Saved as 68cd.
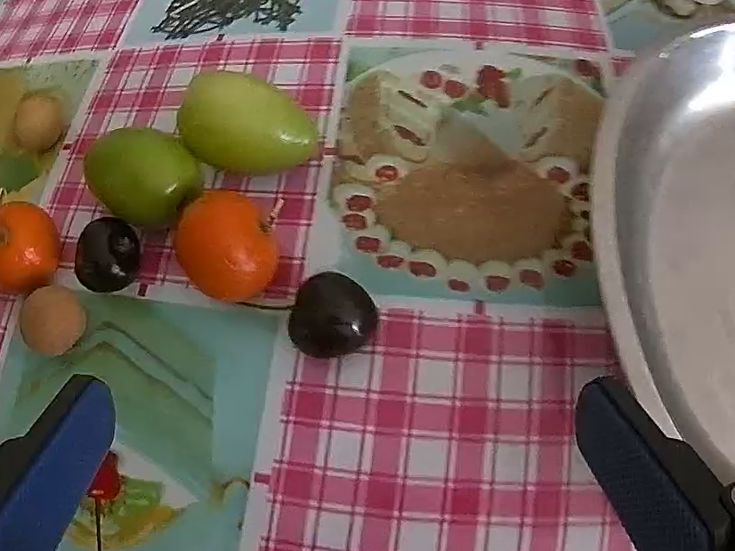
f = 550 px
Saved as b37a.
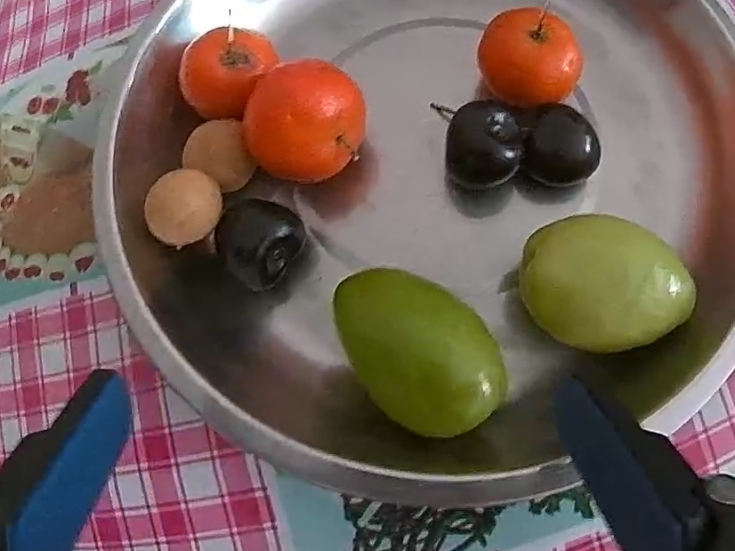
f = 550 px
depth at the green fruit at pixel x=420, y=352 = 13.2 cm.
